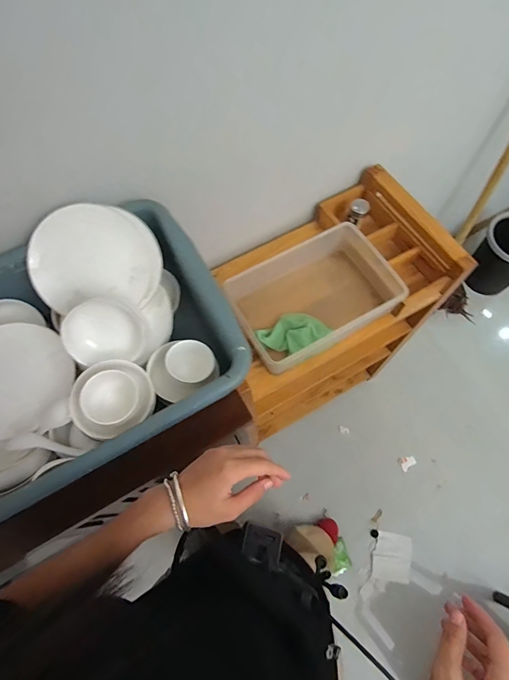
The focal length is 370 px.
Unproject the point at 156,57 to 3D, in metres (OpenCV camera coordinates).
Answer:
(-0.161, -0.467, 0.604)

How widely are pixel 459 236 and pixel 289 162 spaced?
888 millimetres

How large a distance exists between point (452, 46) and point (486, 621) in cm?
128.8

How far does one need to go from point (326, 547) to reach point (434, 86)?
58.91 inches

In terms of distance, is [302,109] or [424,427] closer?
[302,109]

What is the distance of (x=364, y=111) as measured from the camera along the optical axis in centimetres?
101.5

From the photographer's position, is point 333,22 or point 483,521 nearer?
point 333,22

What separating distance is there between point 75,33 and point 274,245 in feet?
2.070

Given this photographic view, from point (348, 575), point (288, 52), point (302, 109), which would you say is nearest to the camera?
point (288, 52)

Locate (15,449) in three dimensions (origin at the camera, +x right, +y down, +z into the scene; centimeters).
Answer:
(-33.7, 15.4, 51.4)

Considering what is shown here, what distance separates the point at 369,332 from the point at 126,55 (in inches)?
28.02

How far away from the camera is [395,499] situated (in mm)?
1471

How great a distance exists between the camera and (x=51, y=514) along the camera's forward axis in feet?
1.928

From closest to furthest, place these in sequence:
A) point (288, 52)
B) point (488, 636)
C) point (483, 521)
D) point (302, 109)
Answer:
point (488, 636), point (288, 52), point (302, 109), point (483, 521)

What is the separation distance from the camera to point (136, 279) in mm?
612

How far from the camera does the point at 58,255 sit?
0.531 metres

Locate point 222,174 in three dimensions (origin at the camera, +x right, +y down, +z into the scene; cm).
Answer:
(-7.6, -39.8, 87.9)

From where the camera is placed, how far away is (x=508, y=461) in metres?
1.537

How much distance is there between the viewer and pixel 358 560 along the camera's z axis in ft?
4.482

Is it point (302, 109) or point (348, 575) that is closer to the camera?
point (302, 109)

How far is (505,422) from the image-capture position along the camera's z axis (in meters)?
1.702

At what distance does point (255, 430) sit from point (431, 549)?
925mm

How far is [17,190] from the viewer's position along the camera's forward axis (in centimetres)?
51.9
